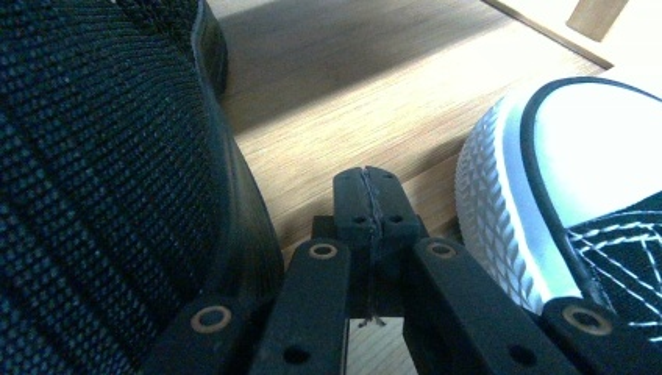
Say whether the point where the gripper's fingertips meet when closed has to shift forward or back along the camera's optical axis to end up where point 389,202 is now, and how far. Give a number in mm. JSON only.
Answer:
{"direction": "back", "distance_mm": 29}

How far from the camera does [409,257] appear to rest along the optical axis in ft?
0.24

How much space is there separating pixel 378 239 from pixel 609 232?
49 millimetres

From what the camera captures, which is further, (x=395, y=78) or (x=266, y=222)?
(x=395, y=78)

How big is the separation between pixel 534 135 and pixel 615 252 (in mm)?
33

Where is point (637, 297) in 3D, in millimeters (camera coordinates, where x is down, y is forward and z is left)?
(22, 67, -61)

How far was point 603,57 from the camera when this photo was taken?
159 millimetres

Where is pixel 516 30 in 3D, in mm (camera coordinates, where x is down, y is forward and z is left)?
(-84, 180, -99)

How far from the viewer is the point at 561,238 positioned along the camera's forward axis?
0.08 meters

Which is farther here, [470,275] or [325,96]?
[325,96]

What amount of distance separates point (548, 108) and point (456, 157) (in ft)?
0.14

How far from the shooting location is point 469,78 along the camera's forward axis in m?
0.16

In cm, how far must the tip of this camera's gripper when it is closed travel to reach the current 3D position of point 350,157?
3.1

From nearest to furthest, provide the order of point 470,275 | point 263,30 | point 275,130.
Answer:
point 470,275, point 275,130, point 263,30

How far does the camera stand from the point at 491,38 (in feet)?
0.58

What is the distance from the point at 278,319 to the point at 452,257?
0.04 m

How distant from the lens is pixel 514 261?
0.08 metres

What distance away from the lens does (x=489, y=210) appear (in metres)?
0.09

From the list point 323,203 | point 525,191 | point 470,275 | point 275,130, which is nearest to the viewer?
point 470,275

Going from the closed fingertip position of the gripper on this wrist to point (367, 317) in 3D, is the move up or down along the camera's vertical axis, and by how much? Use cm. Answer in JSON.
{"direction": "down", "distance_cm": 2.4}

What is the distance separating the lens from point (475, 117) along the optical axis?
0.15 m

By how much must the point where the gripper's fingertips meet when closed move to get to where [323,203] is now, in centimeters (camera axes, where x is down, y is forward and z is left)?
(-0.2, 1.2, 1.2)

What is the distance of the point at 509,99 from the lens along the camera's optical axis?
0.10 meters

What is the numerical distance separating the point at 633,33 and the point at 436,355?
222 millimetres

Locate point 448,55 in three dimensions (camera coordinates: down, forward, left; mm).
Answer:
(-67, 172, -60)

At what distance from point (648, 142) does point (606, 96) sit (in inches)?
0.72

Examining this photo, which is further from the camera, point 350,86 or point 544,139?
point 350,86
